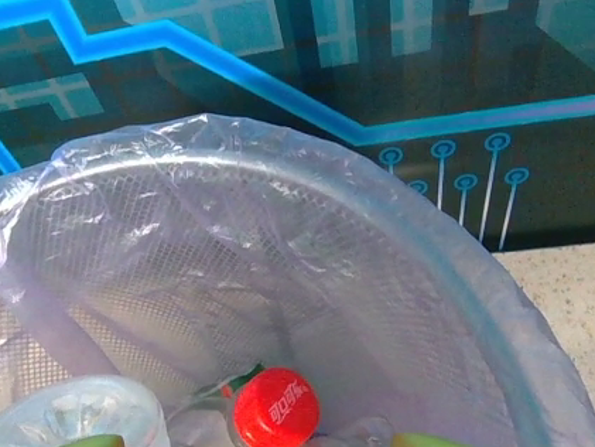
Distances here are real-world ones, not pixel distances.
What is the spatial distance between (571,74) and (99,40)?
0.955 ft

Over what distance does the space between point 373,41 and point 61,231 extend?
0.213m

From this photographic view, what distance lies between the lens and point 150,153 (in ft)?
0.722

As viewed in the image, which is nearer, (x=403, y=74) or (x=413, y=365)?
(x=413, y=365)

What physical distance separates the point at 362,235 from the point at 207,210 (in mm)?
72

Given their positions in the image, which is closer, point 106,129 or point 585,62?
point 585,62

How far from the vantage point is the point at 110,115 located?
37.6 centimetres

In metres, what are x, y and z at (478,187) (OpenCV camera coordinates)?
(0.139, -0.027, 0.444)

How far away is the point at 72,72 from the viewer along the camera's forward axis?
34.7cm

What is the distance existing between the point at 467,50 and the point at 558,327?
0.235 m

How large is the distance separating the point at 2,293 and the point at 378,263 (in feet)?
0.532

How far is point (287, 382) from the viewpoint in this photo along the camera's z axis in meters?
0.209

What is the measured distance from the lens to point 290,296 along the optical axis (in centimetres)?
27.0

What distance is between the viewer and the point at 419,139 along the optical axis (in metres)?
0.402

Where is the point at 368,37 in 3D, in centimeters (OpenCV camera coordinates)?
(4.1, -10.9, 33.8)

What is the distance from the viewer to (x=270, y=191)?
0.214 m

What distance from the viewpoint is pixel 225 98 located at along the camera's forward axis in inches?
14.48

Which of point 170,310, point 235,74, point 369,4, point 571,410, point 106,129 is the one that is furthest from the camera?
point 106,129

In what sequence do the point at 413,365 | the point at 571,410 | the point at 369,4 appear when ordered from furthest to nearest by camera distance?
the point at 369,4 → the point at 413,365 → the point at 571,410

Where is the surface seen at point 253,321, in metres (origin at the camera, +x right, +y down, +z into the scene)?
(-0.025, 0.055, 0.306)

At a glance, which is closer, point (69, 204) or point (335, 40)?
point (69, 204)

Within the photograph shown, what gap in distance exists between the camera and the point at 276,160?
208 millimetres

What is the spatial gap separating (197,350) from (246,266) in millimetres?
91
